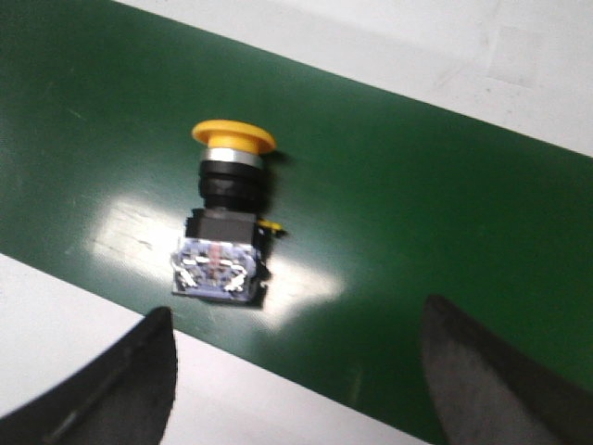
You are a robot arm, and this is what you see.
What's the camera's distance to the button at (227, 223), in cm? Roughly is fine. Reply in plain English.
The z-distance from the camera to the button at (227, 223) is 20 cm.
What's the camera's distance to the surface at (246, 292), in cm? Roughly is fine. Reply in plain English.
The z-distance from the camera to the surface at (246, 292) is 20 cm.
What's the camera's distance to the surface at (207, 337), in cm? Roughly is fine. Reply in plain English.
The z-distance from the camera to the surface at (207, 337) is 22 cm.
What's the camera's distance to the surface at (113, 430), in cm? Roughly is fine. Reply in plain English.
The z-distance from the camera to the surface at (113, 430) is 8 cm.
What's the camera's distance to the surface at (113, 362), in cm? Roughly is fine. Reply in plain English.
The z-distance from the camera to the surface at (113, 362) is 9 cm.
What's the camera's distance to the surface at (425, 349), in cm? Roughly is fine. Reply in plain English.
The z-distance from the camera to the surface at (425, 349) is 11 cm.
